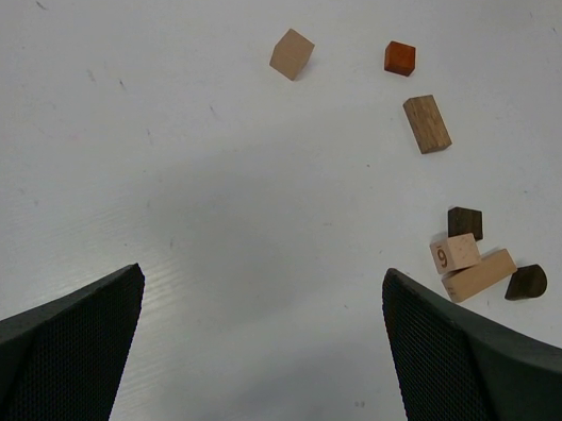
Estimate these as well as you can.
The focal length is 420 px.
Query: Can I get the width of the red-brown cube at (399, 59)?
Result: Just about 3.3 centimeters.
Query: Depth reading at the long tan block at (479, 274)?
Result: 39.7 centimeters, roughly.
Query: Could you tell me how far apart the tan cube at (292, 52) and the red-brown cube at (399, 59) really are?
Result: Roughly 12.5 centimeters in a straight line.
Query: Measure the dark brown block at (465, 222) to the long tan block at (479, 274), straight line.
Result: I'd say 5.2 centimeters.
